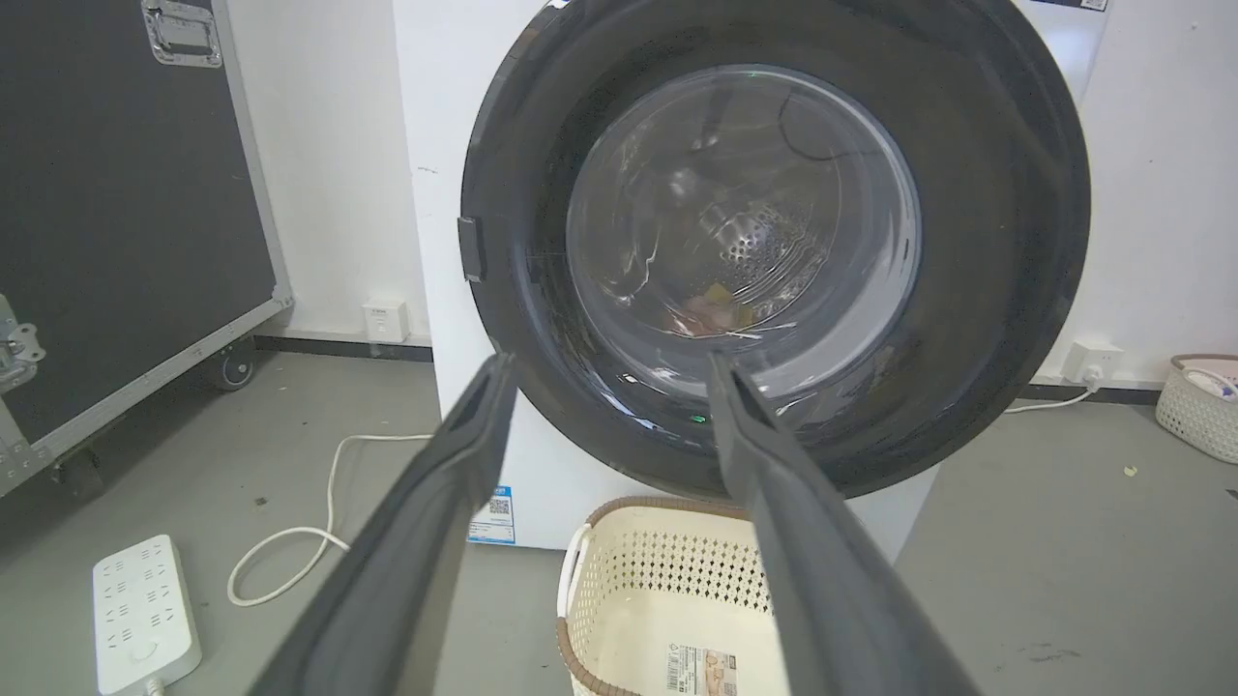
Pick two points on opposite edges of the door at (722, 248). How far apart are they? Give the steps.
True span: about 50.8 cm
Edge pixels: (460, 248), (1086, 248)
Apparent span = 1086 - 460 = 626 px
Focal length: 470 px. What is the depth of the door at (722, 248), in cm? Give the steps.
Distance from the camera = focal length * true span / apparent span = 470 * 50.8 / 626 = 38.1 cm
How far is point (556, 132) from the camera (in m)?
0.43
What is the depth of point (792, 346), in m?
0.52
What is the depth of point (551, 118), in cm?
41.6
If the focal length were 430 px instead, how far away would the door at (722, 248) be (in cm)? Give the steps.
Distance from the camera = focal length * true span / apparent span = 430 * 50.8 / 626 = 34.9 cm
